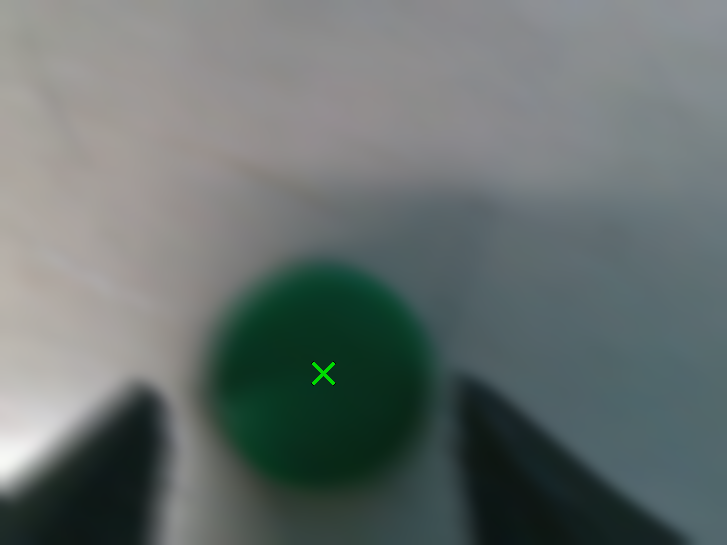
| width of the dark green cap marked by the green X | 3.9 cm. |
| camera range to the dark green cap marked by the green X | 9.7 cm. |
